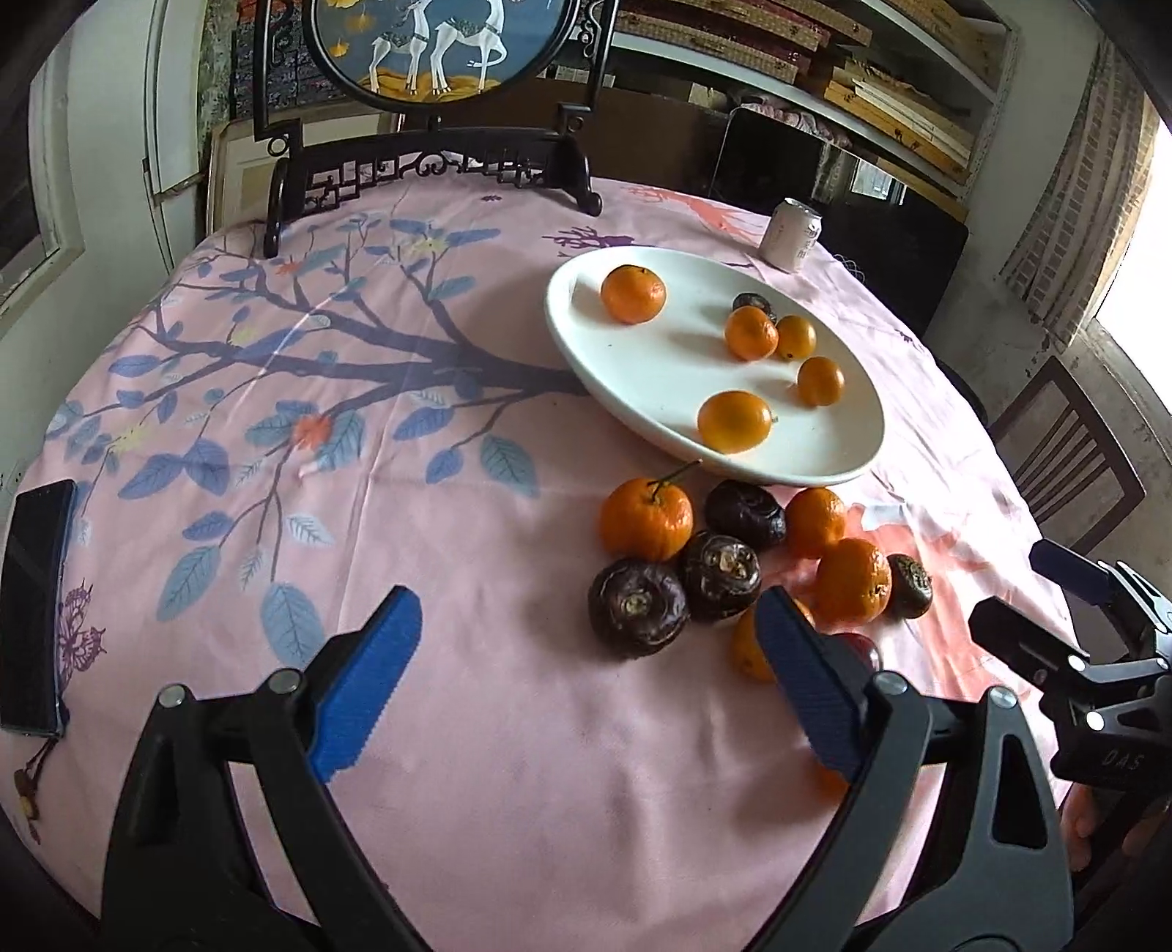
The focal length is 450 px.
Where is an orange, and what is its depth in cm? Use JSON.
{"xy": [632, 292], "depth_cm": 29.3}
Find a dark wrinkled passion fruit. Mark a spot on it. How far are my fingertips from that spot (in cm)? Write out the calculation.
Where the fingertips would meet: at (585, 582), depth ≈ 13.1 cm
Dark wrinkled passion fruit: at (636, 600), depth ≈ 17.2 cm
Forward = object depth - fingertip depth = 17.2 - 13.1 = 4.1 cm
Right of the fingertips ≈ 2.0 cm
Down from the fingertips ≈ 1.9 cm
Straight-line distance = √(forward² + right² + down²) = √(4.1² + 2.0² + 1.9²) = 4.9 cm
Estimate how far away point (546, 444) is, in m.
0.24
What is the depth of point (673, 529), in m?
0.19
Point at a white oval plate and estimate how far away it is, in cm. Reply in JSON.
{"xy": [653, 371], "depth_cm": 28.8}
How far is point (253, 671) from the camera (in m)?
0.13
